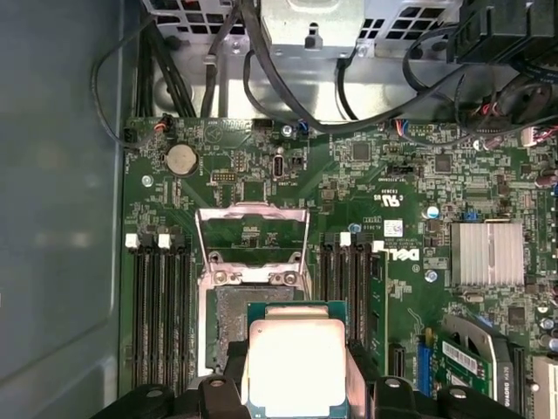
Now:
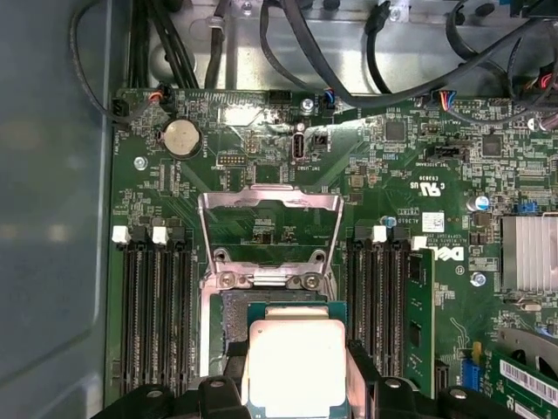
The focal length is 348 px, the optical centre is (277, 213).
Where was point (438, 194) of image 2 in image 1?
[397, 204]
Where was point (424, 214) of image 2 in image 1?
[385, 221]
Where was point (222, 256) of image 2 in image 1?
[216, 257]
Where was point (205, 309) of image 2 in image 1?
[202, 302]
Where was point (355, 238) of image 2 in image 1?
[325, 242]
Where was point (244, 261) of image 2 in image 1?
[234, 262]
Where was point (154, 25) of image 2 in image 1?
[157, 63]
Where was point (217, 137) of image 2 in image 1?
[211, 158]
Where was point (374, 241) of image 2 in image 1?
[341, 245]
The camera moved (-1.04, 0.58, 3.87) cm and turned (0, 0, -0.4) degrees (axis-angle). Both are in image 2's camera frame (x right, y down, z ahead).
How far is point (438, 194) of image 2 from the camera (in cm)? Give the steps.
In image 1: (397, 204)
Lens distortion: small
Without the rotation = (397, 204) rotated by (0, 0, 0.4) degrees = (397, 205)
Shift in x = 397 − 438 = -41 px
Pixels from centre = 397 − 277 = 120 px
Depth = (focal length × move right − pixels from centre × move ahead) ÷ shift = (348 × (-1.04) − 120 × 3.87) ÷ (-41) = (-361.92 − 464.4) ÷ (-41) = -826.32 ÷ (-41) = 20.2 cm
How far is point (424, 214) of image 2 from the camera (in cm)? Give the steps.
In image 1: (385, 221)
Lens distortion: small
Without the rotation = (385, 221) rotated by (0, 0, 0.4) degrees = (385, 222)
Shift in x = 385 − 424 = -39 px
Pixels from centre = 385 − 277 = 108 px
Depth = (focal length × move right − pixels from centre × move ahead) ÷ shift = (348 × (-1.04) − 108 × 3.87) ÷ (-39) = (-361.92 − 417.96) ÷ (-39) = -779.88 ÷ (-39) = 20.0 cm
